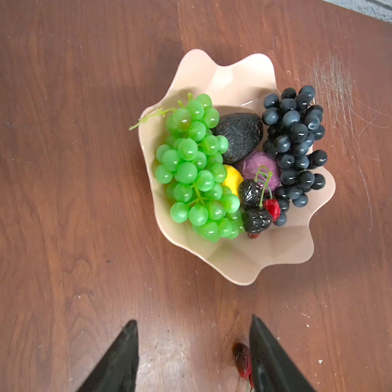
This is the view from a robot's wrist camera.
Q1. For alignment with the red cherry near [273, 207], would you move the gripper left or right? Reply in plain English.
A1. To grasp the red cherry near [273, 207], the jaws have to slide right.

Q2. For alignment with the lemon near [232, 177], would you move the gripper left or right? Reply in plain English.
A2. To grasp the lemon near [232, 177], the jaws have to slide right.

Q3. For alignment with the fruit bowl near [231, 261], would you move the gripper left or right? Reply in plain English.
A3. To grasp the fruit bowl near [231, 261], the jaws have to slide right.

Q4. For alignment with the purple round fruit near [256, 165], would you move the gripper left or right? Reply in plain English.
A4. To grasp the purple round fruit near [256, 165], the jaws have to slide right.

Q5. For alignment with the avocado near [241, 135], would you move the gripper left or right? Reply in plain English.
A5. To grasp the avocado near [241, 135], the jaws have to slide right.

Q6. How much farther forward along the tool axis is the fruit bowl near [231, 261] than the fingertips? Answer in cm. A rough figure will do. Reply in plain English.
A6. The gripper's remaining advance to be level with the fruit bowl near [231, 261] is 13 cm.

